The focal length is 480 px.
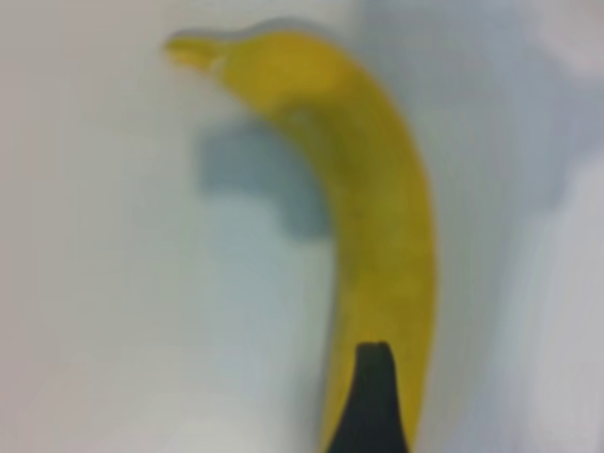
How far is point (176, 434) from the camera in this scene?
0.761 feet

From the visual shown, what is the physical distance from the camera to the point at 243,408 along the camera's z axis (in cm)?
23.7

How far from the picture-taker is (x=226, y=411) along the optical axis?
0.236 m

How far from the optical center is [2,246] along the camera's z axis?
235 millimetres

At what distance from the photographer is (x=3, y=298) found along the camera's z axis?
23.3 centimetres

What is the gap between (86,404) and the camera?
0.231m

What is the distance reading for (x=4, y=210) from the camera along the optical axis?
0.237m

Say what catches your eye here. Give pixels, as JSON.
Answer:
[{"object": "banana", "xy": [367, 198]}]
